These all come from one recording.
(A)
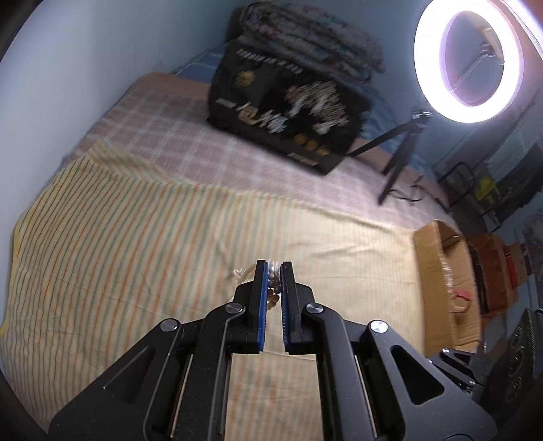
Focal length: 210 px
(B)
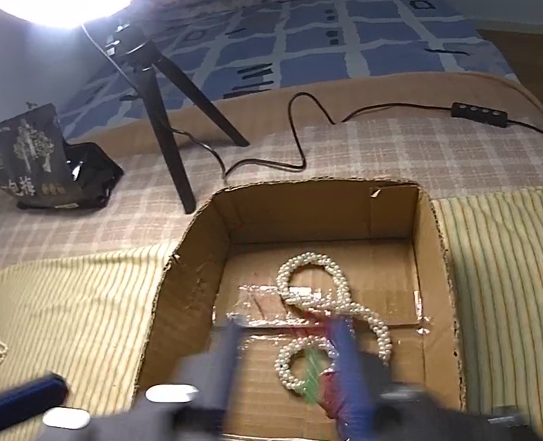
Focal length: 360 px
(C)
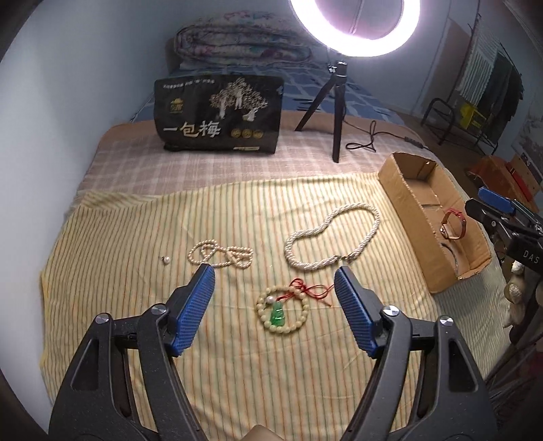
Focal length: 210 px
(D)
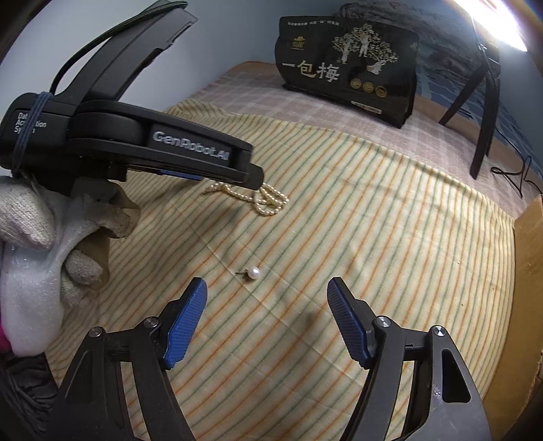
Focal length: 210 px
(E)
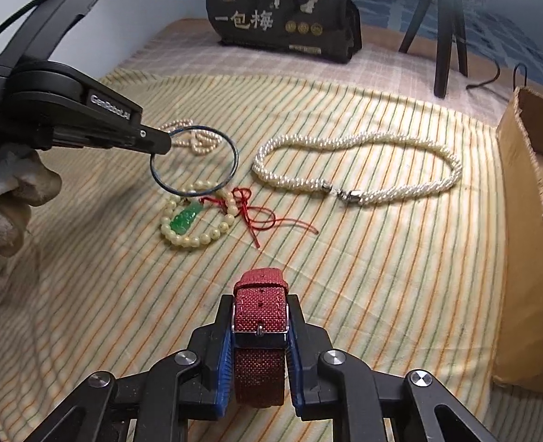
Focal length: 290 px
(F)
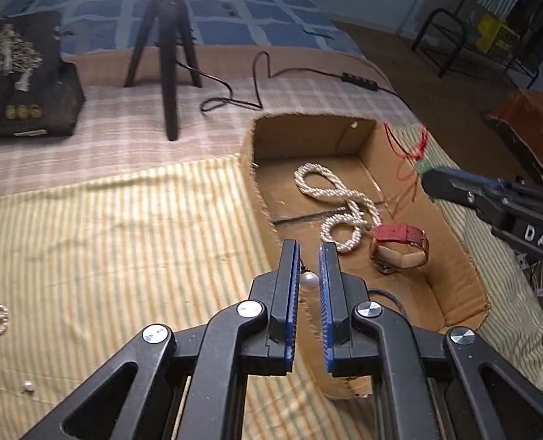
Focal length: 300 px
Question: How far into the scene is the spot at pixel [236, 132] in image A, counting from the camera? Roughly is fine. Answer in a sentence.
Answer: In camera coordinates, the spot at pixel [236, 132] in image A has a depth of 310 millimeters.

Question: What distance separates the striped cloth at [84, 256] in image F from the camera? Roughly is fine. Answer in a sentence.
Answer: The striped cloth at [84, 256] in image F lies at roughly 230 millimeters from the camera.

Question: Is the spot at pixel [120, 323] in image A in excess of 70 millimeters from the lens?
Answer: yes

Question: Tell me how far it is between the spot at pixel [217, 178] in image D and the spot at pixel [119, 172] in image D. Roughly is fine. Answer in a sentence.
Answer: Going straight from the spot at pixel [217, 178] in image D to the spot at pixel [119, 172] in image D covers 61 millimeters.

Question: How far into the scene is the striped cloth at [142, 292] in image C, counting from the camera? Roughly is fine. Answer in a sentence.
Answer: Seen from the camera, the striped cloth at [142, 292] in image C lies at a depth of 204 millimeters.

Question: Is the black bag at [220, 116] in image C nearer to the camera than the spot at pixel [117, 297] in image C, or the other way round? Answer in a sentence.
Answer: Comparing the spot at pixel [117, 297] in image C and the black bag at [220, 116] in image C, the smaller distance from the camera belongs to the spot at pixel [117, 297] in image C.

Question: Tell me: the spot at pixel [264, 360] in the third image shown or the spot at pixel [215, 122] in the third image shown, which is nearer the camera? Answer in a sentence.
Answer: Of the spot at pixel [215, 122] in the third image shown and the spot at pixel [264, 360] in the third image shown, the one nearer the lens is the spot at pixel [264, 360] in the third image shown.

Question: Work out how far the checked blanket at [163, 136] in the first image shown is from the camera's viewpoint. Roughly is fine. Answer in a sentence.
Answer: From the lens, the checked blanket at [163, 136] in the first image shown is about 263 millimeters away.

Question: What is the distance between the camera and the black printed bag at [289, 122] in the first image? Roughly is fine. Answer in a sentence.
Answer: In camera coordinates, the black printed bag at [289, 122] in the first image has a depth of 284 millimeters.

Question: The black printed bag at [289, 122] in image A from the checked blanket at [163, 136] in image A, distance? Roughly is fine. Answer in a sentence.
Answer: The segment joining the black printed bag at [289, 122] in image A and the checked blanket at [163, 136] in image A has a length of 186 millimeters.

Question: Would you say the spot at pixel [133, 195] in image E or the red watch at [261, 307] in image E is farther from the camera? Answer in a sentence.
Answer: Comparing how far the spot at pixel [133, 195] in image E and the red watch at [261, 307] in image E are from the camera, the farther is the spot at pixel [133, 195] in image E.

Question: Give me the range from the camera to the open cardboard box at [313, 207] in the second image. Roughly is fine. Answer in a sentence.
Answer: The camera sees the open cardboard box at [313, 207] in the second image at a depth of 266 millimeters.

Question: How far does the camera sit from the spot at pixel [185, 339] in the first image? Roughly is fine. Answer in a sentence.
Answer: From the look of it, the spot at pixel [185, 339] in the first image is 63 millimeters from the camera.

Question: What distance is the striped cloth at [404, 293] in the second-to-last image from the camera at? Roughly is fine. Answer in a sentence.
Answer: The striped cloth at [404, 293] in the second-to-last image has a depth from the camera of 153 millimeters.

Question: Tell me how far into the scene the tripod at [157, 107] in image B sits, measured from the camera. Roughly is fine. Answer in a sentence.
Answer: From the lens, the tripod at [157, 107] in image B is about 327 millimeters away.

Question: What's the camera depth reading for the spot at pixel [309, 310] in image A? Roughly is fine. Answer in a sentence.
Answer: Looking through the camera, the spot at pixel [309, 310] in image A is about 76 millimeters away.

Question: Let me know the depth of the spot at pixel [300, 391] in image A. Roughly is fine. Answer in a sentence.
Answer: Seen from the camera, the spot at pixel [300, 391] in image A lies at a depth of 155 millimeters.

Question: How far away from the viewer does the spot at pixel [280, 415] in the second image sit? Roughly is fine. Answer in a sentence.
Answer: Measured from the camera, the spot at pixel [280, 415] in the second image is 206 millimeters away.

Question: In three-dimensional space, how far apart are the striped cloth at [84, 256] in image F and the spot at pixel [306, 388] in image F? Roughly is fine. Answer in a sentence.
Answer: A straight line from the striped cloth at [84, 256] in image F to the spot at pixel [306, 388] in image F would be 213 millimeters long.

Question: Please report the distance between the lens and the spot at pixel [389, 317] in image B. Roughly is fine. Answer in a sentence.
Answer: The distance between the camera and the spot at pixel [389, 317] in image B comes out to 229 millimeters.

